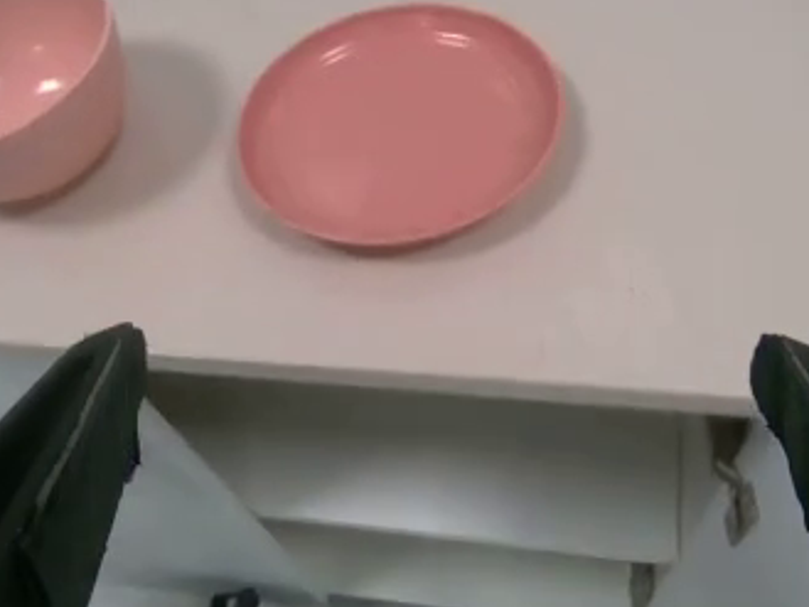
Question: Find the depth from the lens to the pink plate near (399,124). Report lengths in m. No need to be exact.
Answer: Its depth is about 0.43 m.

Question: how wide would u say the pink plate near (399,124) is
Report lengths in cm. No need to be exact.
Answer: Just about 17 cm.

